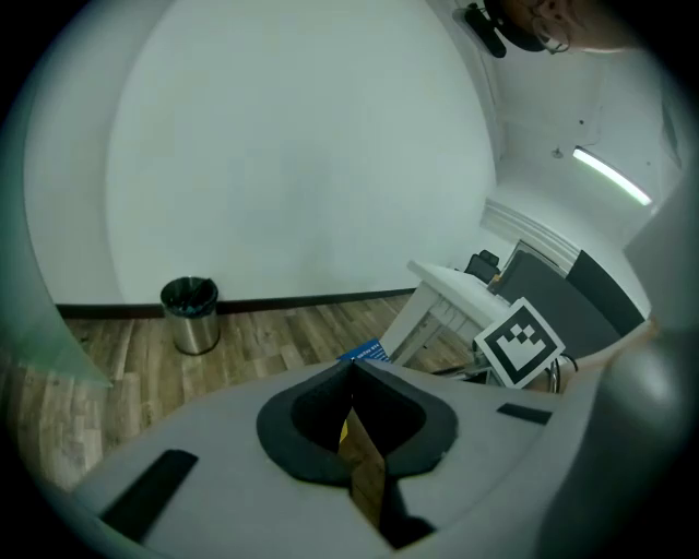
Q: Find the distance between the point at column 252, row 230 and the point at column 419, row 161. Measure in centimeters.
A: roughly 126.3 centimeters
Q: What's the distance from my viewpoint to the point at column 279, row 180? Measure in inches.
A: 26.1 inches from the camera.
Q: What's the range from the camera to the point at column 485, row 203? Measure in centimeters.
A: The point at column 485, row 203 sits about 247.9 centimeters away.
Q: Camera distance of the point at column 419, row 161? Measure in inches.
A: Maybe 41.7 inches.
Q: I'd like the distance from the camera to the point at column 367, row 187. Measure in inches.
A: It's 37.6 inches away.
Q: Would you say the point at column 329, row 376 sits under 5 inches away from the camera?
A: Yes
